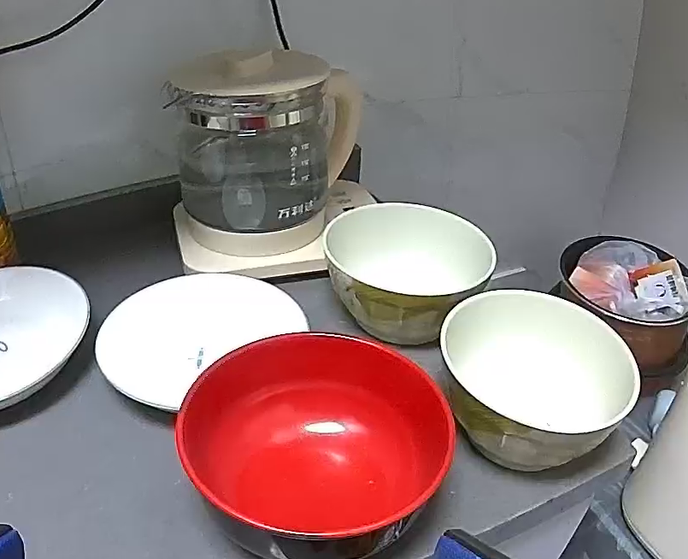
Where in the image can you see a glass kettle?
(261, 153)

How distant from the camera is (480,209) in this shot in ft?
3.166

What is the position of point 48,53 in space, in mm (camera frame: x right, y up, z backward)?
(-284, 240, -567)

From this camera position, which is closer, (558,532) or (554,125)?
(558,532)

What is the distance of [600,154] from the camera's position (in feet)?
3.389

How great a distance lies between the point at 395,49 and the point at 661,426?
537 millimetres

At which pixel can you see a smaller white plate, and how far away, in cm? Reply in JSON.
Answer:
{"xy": [192, 338], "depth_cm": 52.4}

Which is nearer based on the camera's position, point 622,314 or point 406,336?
point 406,336

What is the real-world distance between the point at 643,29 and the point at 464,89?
0.390 m

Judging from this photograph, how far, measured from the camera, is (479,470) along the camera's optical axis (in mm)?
436

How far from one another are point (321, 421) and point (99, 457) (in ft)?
0.534

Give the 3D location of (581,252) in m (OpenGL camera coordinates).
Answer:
(0.368, 0.051, -0.939)

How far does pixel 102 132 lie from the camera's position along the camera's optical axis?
63.8 cm

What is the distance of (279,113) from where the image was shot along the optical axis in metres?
0.533

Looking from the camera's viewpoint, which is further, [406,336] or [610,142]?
[610,142]

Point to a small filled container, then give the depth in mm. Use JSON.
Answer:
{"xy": [632, 303], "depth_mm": 829}

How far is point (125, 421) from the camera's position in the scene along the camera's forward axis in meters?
0.450

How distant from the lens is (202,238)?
23.93 inches

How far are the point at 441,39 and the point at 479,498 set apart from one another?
585 millimetres

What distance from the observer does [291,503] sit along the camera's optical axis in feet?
1.270
